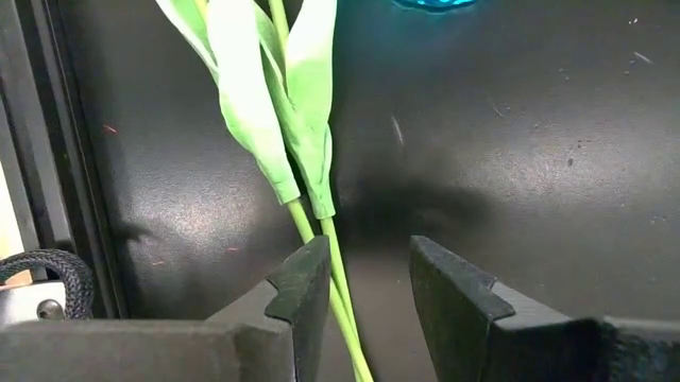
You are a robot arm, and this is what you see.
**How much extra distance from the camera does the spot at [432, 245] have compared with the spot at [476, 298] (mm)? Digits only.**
30

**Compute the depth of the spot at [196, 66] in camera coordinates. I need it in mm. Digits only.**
124

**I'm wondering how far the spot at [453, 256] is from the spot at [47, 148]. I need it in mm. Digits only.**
136

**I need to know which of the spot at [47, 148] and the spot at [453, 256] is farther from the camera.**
spot at [47, 148]

